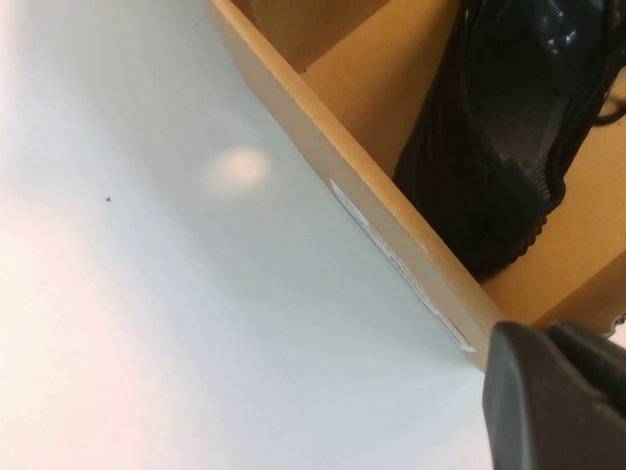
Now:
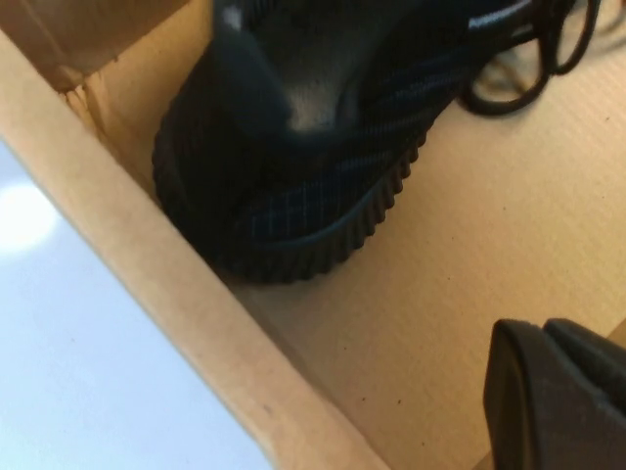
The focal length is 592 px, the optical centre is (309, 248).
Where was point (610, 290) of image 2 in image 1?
[617, 169]
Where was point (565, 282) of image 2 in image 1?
[587, 161]
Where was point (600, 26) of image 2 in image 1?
out of view
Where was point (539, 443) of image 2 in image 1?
on the gripper
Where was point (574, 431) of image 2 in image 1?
on the gripper
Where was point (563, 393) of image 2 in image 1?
on the gripper
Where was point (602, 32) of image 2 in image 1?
out of view
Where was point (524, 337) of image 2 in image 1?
on the gripper
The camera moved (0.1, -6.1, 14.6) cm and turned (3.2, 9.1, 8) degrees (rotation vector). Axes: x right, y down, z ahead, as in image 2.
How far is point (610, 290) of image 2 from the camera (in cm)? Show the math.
Same point in image 1: (617, 169)
Lens distortion: small
Without the rotation = (617, 169) rotated by (-3.2, -9.1, -8) degrees = (494, 174)
Shift in x = 494 − 610 = -116 px
Pixels from centre = 494 − 309 = 185 px
Depth = (focal length × move right − pixels from centre × move ahead) ÷ shift = (592 × 0.1 − 185 × 14.6) ÷ (-116) = (59.2 − 2701) ÷ (-116) = -2641.8 ÷ (-116) = 22.8 cm
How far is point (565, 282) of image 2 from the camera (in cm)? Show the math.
Same point in image 1: (587, 161)
Lens distortion: small
Without the rotation = (587, 161) rotated by (-3.2, -9.1, -8) degrees = (467, 169)
Shift in y = 169 − 282 = -113 px
Pixels from centre = 169 − 248 = -79 px
Depth = (focal length × move down − pixels from centre × move ahead) ÷ shift = (592 × (-6.1) − (-79) × 14.6) ÷ (-113) = (-3611.2 − (-1153.4)) ÷ (-113) = -2457.8 ÷ (-113) = 21.8 cm
